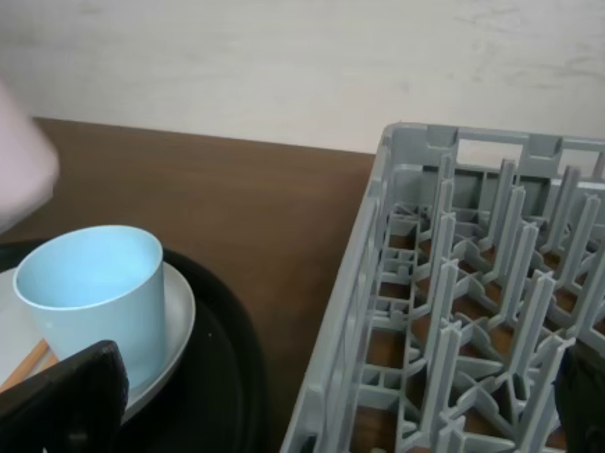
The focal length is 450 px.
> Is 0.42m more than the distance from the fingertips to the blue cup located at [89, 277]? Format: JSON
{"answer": true}
